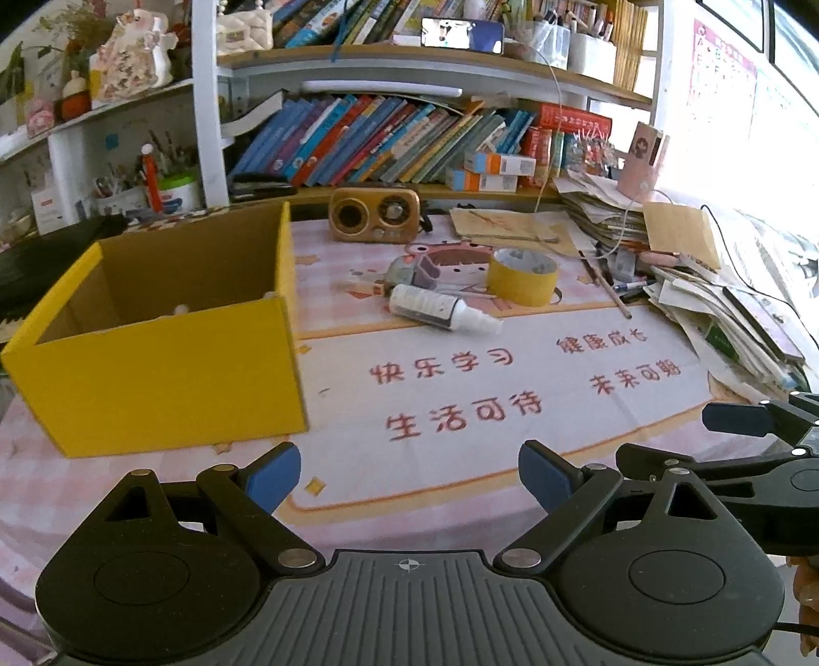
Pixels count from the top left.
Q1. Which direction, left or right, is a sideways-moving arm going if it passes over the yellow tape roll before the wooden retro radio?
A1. left

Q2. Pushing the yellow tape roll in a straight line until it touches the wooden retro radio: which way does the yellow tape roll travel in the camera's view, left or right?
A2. left

